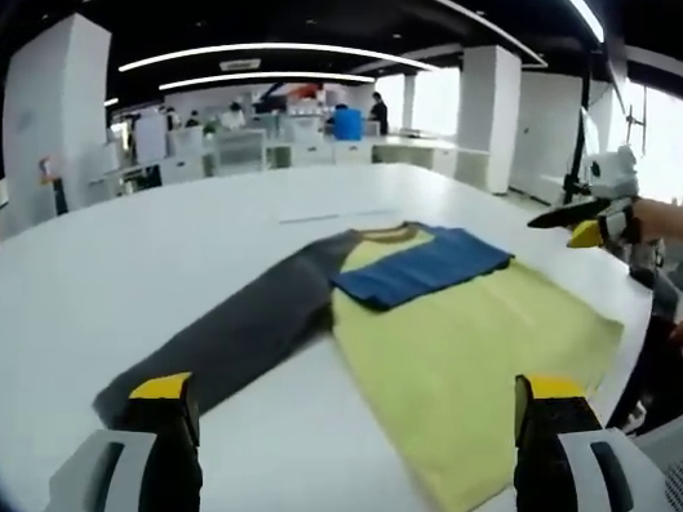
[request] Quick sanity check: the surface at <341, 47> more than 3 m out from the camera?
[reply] yes
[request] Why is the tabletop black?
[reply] It isn't black; it's white.
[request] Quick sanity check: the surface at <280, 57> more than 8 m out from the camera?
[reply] no
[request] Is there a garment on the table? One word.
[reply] Yes
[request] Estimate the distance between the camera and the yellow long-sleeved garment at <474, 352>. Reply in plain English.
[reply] Maybe 0.24 m.
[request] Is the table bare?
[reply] No, a shirt is on it.
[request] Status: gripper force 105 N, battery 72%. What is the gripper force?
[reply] The gripper force is 105 N.
